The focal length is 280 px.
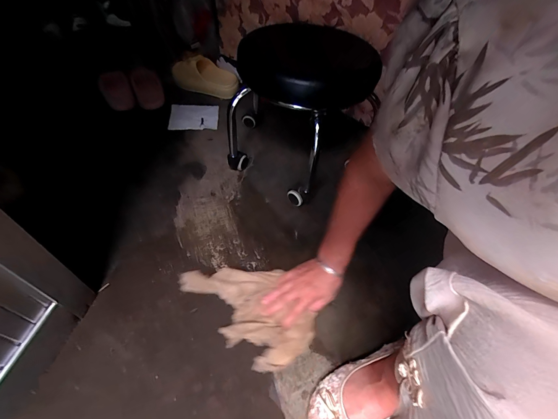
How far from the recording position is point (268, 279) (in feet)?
1.851

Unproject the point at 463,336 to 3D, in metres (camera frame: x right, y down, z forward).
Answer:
(0.114, 0.079, 0.172)

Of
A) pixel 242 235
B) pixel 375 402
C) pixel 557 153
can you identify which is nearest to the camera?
pixel 557 153

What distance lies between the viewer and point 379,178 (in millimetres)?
388

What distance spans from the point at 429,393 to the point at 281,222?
537 millimetres

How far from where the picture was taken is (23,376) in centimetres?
43.9

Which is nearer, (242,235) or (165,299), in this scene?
(165,299)

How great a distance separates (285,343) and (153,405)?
0.226 metres

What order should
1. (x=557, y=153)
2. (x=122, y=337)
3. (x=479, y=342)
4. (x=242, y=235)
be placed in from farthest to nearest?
1. (x=242, y=235)
2. (x=122, y=337)
3. (x=479, y=342)
4. (x=557, y=153)

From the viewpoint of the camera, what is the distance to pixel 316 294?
19.89 inches

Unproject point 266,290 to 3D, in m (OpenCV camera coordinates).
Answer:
(-0.024, 0.159, 0.547)

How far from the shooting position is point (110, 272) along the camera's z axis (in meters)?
0.577

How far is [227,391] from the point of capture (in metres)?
0.463

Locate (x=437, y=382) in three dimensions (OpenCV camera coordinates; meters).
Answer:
(0.101, 0.110, 0.178)

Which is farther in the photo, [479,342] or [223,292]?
[223,292]

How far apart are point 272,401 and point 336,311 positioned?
0.196m

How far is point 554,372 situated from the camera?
127 mm

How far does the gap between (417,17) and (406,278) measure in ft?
1.699

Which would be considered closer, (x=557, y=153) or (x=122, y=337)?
(x=557, y=153)

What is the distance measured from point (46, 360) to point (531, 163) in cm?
66.3

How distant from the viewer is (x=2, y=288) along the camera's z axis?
0.371 meters

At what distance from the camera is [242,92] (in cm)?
63.2

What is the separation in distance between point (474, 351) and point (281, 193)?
24.14 inches
